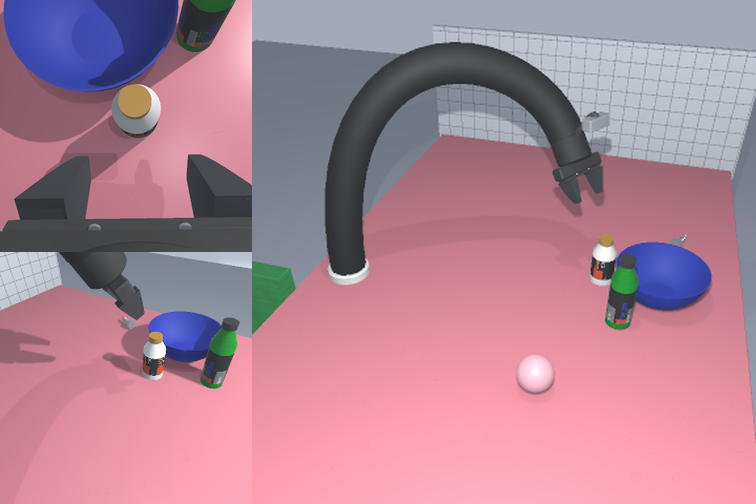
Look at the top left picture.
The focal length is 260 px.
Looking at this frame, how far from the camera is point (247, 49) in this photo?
1.125 feet

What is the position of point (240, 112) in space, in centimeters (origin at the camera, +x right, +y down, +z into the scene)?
(14.7, -1.8, 33.2)

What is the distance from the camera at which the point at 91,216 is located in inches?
12.94

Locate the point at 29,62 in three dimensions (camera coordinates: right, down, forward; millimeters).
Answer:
(-107, -70, 293)

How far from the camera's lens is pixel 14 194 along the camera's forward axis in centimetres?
34.0

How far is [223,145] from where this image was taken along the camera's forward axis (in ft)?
1.077

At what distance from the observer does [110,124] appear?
1.125 feet

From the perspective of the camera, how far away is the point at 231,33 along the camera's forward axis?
348 millimetres

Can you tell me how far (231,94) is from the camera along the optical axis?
0.336m

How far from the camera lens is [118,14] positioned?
14.12 inches

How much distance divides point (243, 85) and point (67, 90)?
0.763ft

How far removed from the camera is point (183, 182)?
0.326m

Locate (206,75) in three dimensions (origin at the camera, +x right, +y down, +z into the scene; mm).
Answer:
(106, -66, 342)
